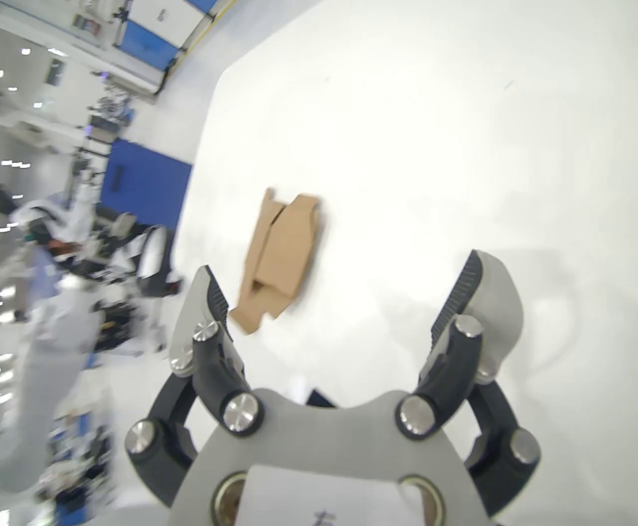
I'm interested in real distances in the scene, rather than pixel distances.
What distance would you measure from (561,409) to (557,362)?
0.030 m

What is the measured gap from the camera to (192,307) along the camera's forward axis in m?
0.095

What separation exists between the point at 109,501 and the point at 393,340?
5.337 m

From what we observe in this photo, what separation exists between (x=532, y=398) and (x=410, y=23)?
405 mm

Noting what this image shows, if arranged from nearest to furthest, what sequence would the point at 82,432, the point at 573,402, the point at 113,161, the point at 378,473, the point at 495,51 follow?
1. the point at 378,473
2. the point at 573,402
3. the point at 495,51
4. the point at 113,161
5. the point at 82,432

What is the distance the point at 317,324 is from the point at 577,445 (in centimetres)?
23.0

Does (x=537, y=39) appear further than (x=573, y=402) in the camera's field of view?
Yes

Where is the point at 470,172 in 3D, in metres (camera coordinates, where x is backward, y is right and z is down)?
(-0.212, 0.126, -0.073)

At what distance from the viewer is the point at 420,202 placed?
237mm

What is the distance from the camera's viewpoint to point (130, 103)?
4.578 metres

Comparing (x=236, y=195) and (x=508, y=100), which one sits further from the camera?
(x=236, y=195)

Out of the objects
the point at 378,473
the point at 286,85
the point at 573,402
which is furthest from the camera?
the point at 286,85

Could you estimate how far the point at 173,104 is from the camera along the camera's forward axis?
3.829m

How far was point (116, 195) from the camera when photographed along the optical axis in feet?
3.865

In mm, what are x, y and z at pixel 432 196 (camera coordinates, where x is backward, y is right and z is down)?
(-230, 100, -56)

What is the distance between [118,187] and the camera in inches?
46.29

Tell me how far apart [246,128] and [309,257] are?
0.377 meters

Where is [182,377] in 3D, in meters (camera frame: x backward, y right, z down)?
(-0.080, -0.050, 0.042)

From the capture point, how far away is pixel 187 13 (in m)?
3.427

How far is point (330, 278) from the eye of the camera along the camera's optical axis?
0.956ft

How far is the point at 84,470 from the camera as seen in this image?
2.863 metres

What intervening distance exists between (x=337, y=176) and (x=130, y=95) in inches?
255.27

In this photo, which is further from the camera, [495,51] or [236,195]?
[236,195]
